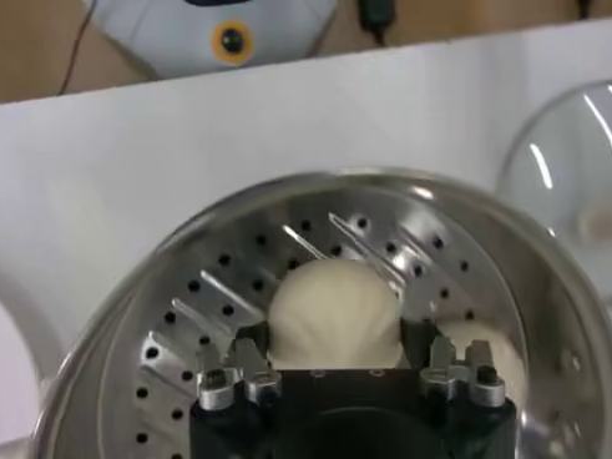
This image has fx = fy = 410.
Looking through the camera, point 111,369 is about 226 millimetres away.
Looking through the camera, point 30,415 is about 354 millimetres away.
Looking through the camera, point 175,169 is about 373 millimetres away.
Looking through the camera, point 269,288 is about 243 millimetres away.
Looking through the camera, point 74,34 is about 1071 millimetres away.
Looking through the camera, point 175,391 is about 240 millimetres away.
